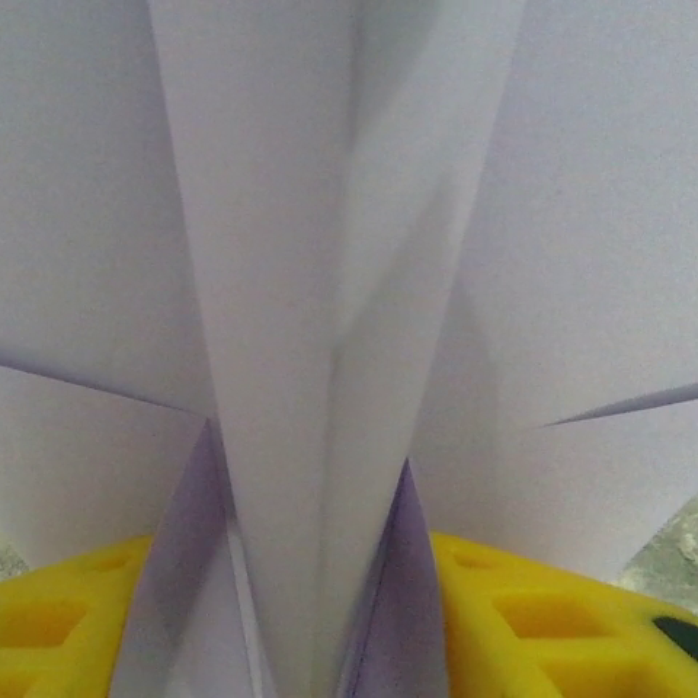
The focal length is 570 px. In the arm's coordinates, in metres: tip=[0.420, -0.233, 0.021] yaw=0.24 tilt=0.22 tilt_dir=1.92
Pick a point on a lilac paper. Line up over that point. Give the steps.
Lilac paper: at (404, 650)
Where the gripper would land: (288, 564)
Offset right in the picture: about 0.016 m
Offset up in the picture: about -0.002 m
Picture right, in the arm's axes = (cos(yaw), sin(yaw)) = (cos(0.24), sin(0.24)) = (0.971, 0.238)
Picture up, in the arm's axes = (-sin(yaw), cos(yaw)) = (-0.238, 0.971)
Move = offset right * picture right + offset up * picture up = 0.016 * (0.971, 0.238) + (-0.002) * (-0.238, 0.971) = (0.016, 0.002) m
Target = tip + move = (0.420, -0.233) + (0.016, 0.002) = (0.436, -0.231) m
Length of the move = sqrt(0.016^2 + 0.002^2) = 0.016 m
Lined up before moving (within 0.02 m)? 0.016 < 0.02, so yes
